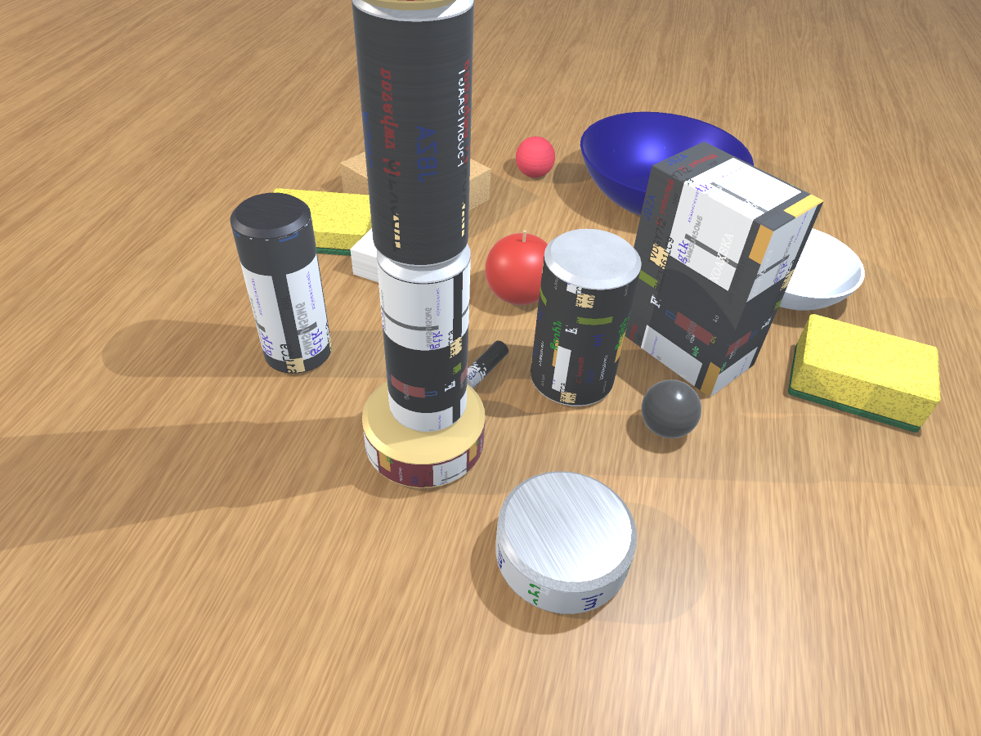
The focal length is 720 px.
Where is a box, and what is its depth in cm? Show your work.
Pixel: (714, 262)
Endpoints: (661, 362), (746, 162)
Apparent span = sqrt((746 - 661)^2 + (362 - 162)^2) = 217 px
True span ≈ 16.5 cm
Distance = focal length * true span / apparent span = 720 * 16.5 / 217 = 54.7 cm
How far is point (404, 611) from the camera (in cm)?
42.8
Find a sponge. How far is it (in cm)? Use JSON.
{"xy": [866, 373], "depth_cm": 53.5}
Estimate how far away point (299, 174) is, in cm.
77.1
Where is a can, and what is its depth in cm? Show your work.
Pixel: (426, 340)
Endpoints: (383, 342), (468, 336)
Apparent span = sqrt((468 - 383)^2 + (342 - 336)^2) = 85 px
True span ≈ 5.1 cm
Distance = focal length * true span / apparent span = 720 * 5.1 / 85 = 43.2 cm
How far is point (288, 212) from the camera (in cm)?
48.3
